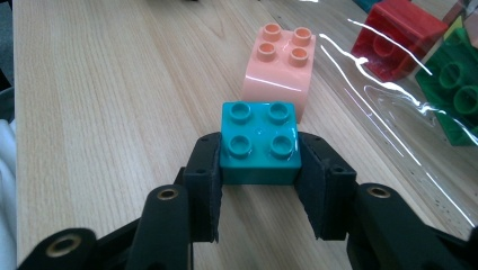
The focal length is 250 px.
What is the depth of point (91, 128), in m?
0.125
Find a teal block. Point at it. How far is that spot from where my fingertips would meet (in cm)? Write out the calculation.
Where the fingertips would meet: at (258, 149), depth ≈ 11.2 cm
Teal block: at (259, 142), depth ≈ 8.4 cm
Forward = object depth - fingertip depth = 8.4 - 11.2 = -2.8 cm
Right of the fingertips ≈ -0.2 cm
Down from the fingertips ≈ -0.4 cm
Total distance = sqrt(forward^2 + right^2 + down^2) = sqrt((-2.8)^2 + (-0.2)^2 + (-0.4)^2) = 2.8 cm
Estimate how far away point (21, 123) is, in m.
0.127
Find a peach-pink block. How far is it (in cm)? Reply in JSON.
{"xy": [279, 68], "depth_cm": 11.8}
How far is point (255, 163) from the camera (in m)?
0.080
